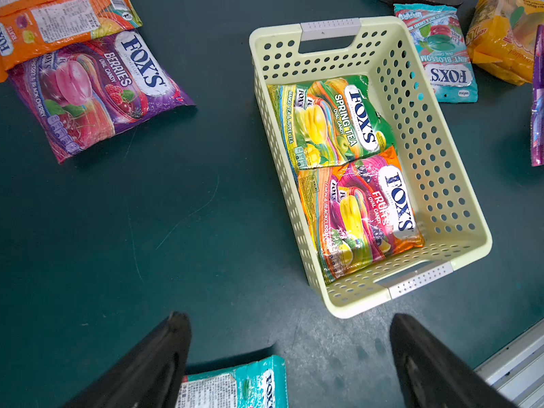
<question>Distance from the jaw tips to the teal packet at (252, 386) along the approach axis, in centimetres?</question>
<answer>6.7 cm</answer>
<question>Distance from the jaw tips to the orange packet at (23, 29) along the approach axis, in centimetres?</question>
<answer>24.1 cm</answer>
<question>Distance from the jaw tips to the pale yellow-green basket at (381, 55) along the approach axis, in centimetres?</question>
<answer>32.3 cm</answer>
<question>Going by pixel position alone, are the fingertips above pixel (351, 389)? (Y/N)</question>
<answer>Y</answer>
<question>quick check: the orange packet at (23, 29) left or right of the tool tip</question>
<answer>left</answer>
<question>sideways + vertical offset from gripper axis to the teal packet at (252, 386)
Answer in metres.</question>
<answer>left 0.040 m, down 0.182 m</answer>
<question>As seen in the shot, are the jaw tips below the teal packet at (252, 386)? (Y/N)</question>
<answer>N</answer>
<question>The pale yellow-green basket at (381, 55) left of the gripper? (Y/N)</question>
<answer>N</answer>
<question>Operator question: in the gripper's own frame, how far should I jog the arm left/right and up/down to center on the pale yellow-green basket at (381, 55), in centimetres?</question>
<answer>right 13.3 cm, up 11.0 cm</answer>
